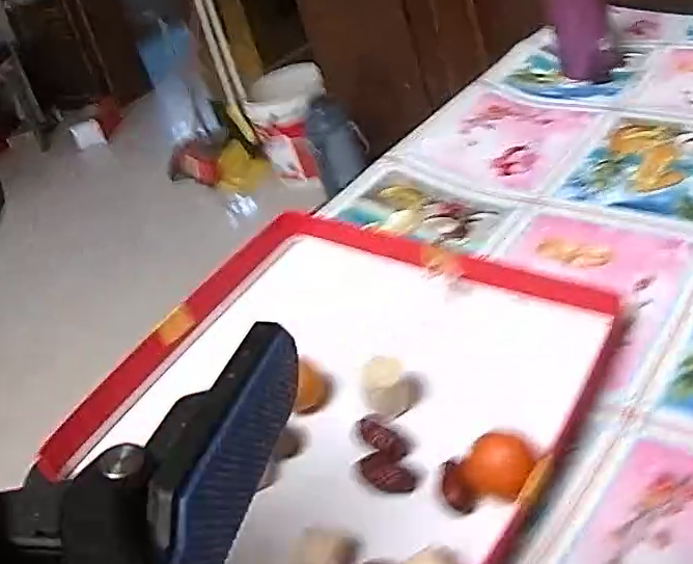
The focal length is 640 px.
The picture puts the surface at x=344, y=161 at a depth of 182.5 centimeters.
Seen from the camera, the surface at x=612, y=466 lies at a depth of 28.0 centimeters.
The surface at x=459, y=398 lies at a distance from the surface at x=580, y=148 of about 26.6 centimeters.
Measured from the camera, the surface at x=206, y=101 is 246.3 centimeters away.
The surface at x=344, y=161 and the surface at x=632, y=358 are 156.1 centimeters apart.
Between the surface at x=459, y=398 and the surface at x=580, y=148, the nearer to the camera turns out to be the surface at x=459, y=398.
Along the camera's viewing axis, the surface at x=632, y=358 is 32.2 centimeters out.
